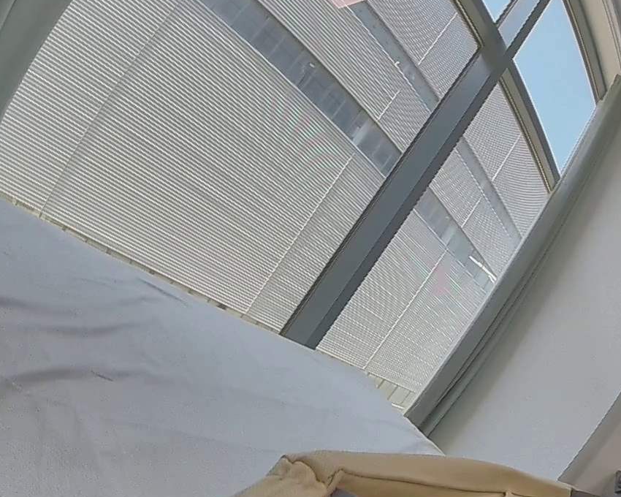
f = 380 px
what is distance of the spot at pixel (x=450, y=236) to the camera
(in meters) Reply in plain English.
I'd estimate 1.78m.
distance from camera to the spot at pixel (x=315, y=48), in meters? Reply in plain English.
Roughly 1.25m from the viewpoint.
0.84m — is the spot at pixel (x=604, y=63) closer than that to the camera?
No.
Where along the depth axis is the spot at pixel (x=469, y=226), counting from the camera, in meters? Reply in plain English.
That's 1.83m.
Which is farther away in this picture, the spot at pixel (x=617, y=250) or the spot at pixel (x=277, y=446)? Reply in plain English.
It would be the spot at pixel (x=617, y=250).
